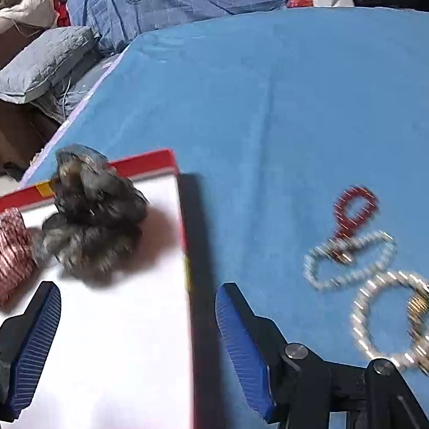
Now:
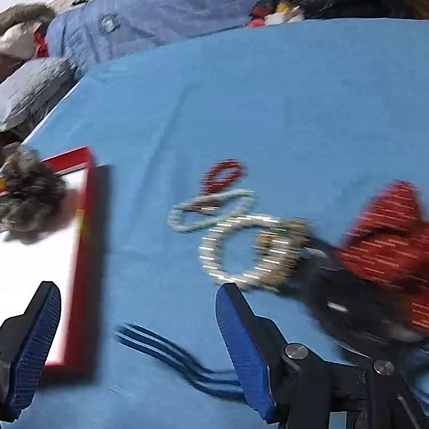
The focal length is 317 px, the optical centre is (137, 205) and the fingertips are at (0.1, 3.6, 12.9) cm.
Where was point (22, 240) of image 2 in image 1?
[86, 282]
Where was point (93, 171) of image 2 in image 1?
[178, 185]
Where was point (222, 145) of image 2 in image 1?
[338, 164]
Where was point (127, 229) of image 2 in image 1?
[244, 277]
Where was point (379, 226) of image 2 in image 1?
out of view
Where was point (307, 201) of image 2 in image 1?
out of view
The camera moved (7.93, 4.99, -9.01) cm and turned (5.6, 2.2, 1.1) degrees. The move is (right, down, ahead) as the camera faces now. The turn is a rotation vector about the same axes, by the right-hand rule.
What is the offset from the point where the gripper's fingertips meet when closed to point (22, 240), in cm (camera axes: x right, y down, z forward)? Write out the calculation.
Match in image 1: (86, 282)
Lens distortion: small
Without the rotation = (86, 282) rotated by (-5.6, -2.2, -1.1) degrees = (74, 318)
Parallax in y = 318 - 240 = 78 px
Pixels from centre = 318 - 205 = 113 px
Depth = (focal length * move down - pixels from centre * move ahead) / parallax = (317 * 4.99 - 113 * (-9.01)) / 78 = (1581.83 - (-1018.13)) / 78 = 2599.96 / 78 = 33.3 cm
Right of the camera ~ -12.7 cm
Down from the camera ~ 3.9 cm
Offset = (right, down, depth) - fingertips = (-12.7, 3.9, 33.3) - (0.1, 3.6, 12.9) = (-12.8, 0.3, 20.4) cm
Between the fingers? no
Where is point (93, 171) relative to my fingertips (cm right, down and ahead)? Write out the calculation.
Match in image 1: (178, 185)
Lens distortion: small
Without the rotation = (178, 185) rotated by (-5.6, -2.2, -1.1) degrees = (166, 215)
Parallax in x = 166 - 93 = 73 px
Pixels from centre = 166 - 137 = 29 px
Depth = (focal length * move right - pixels from centre * move ahead) / parallax = (317 * 7.93 - 29 * (-9.01)) / 73 = (2513.81 - (-261.29)) / 73 = 2775.1 / 73 = 38.0 cm
Right of the camera = (x - centre x) * depth / focal length = (93 - 137) * 38.0 / 317 = -5.3 cm
Down from the camera = (y - centre y) * depth / focal length = (171 - 205) * 38.0 / 317 = -4.1 cm
Offset = (right, down, depth) - fingertips = (-5.3, -4.1, 38.0) - (0.1, 3.6, 12.9) = (-5.4, -7.7, 25.1) cm
Between the fingers? no
